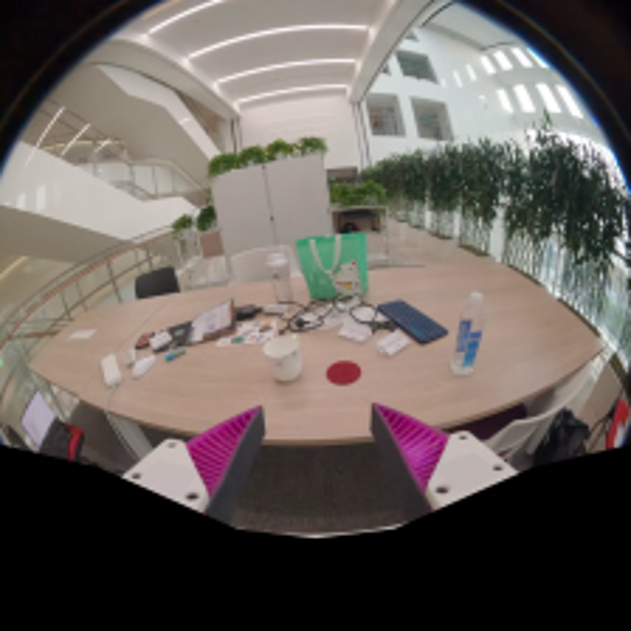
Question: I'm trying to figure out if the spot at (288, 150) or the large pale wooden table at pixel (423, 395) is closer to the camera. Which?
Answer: the large pale wooden table at pixel (423, 395)

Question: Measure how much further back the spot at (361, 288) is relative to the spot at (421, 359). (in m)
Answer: Close to 0.389 m.

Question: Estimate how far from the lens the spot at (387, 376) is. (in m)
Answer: The spot at (387, 376) sits about 0.581 m away.

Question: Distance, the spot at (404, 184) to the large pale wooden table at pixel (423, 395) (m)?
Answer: About 4.528 m apart.

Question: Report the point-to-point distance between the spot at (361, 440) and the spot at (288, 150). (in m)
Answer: Somewhere around 3.428 m.

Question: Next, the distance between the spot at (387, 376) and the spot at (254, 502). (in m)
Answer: Just about 1.023 m.

